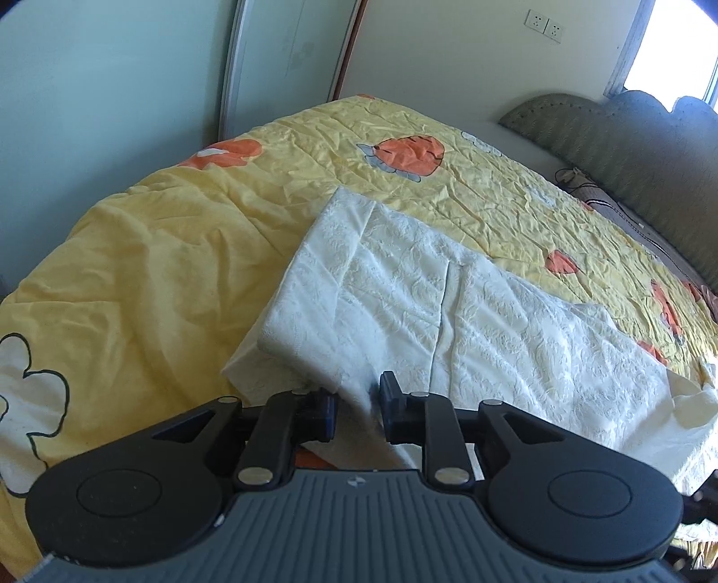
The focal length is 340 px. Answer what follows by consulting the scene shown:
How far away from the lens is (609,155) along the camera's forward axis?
3.515ft

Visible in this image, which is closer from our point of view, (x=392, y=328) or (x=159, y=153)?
(x=392, y=328)

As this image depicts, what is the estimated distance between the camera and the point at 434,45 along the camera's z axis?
3.636ft

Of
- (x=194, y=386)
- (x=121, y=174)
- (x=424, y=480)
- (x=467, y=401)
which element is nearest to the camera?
(x=424, y=480)

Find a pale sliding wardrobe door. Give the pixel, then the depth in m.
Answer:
(287, 58), 0.873 m

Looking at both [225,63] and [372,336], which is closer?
[372,336]

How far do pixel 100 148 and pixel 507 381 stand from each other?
76.5cm

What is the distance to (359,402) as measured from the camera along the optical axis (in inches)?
4.99

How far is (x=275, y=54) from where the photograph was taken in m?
0.80

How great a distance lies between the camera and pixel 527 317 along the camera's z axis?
0.24 meters

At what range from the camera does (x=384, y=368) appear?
0.17 meters

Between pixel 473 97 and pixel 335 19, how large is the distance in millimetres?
677

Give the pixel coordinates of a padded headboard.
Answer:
(628, 148)

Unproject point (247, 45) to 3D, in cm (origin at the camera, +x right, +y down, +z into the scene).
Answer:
(-28.6, -68.4, 66.6)

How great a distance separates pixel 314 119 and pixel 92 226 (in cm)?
35.5

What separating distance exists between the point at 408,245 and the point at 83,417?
23.3 cm

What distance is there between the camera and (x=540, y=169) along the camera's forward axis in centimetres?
127.8

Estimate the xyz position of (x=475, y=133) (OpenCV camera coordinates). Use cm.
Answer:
(54.1, -75.5, 130.8)

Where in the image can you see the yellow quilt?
(157, 250)

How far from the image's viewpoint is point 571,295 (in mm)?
339

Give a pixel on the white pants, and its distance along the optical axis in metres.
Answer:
(426, 295), 0.222 metres
